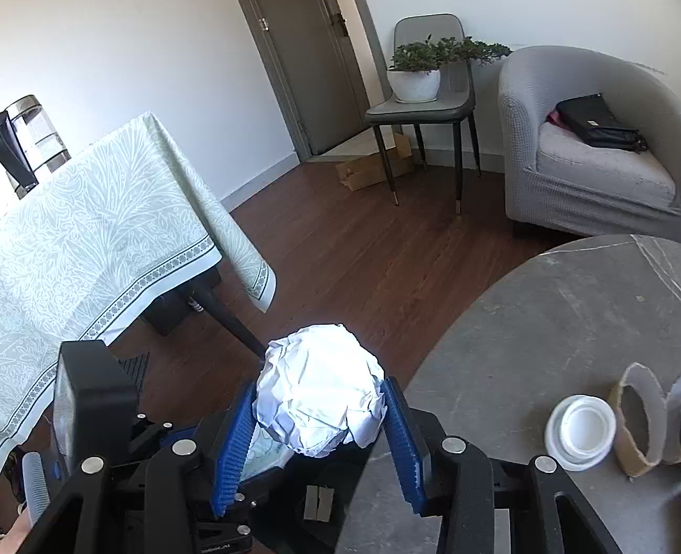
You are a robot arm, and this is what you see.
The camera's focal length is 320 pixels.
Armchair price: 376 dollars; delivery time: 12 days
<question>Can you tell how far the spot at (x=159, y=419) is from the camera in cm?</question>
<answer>81.0 cm</answer>
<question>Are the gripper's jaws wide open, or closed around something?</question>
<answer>Closed around something</answer>
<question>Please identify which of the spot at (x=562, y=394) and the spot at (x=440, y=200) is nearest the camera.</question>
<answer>the spot at (x=562, y=394)</answer>
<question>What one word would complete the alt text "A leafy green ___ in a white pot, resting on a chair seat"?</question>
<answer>Plant</answer>
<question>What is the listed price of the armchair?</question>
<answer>376 dollars</answer>
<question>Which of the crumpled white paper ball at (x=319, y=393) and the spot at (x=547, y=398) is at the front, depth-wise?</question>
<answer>the crumpled white paper ball at (x=319, y=393)</answer>
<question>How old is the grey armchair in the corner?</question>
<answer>Can't tell from the photo</answer>
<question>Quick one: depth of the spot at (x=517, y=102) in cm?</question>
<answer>67.0 cm</answer>
